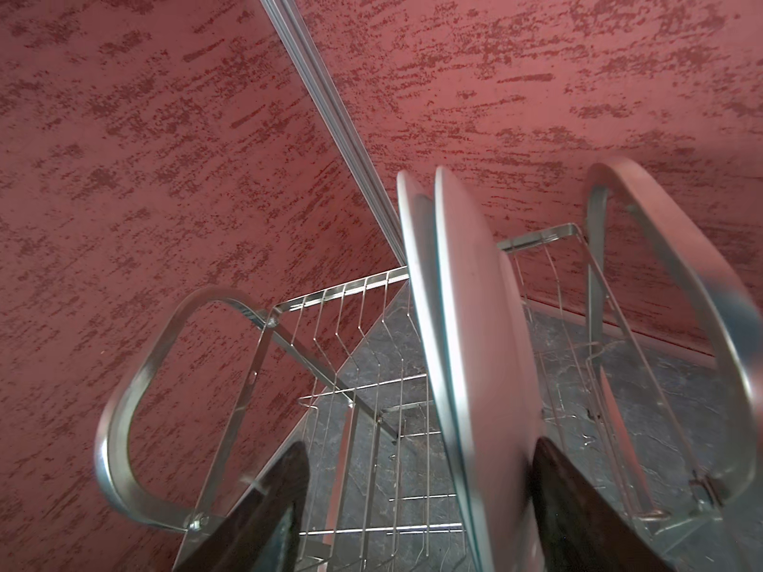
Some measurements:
(1) To point the jaws dead-on at the rack at (x=740, y=337), how much should they move horizontally and vertically in the tool frame? I need it in cm. No need to be exact.
Solution: Right by 11 cm, up by 2 cm.
(2) Question for the scene: gripper goes 1 cm ahead in its facing direction — is the rack at (x=740, y=337) still beyond it?
Solution: Yes.
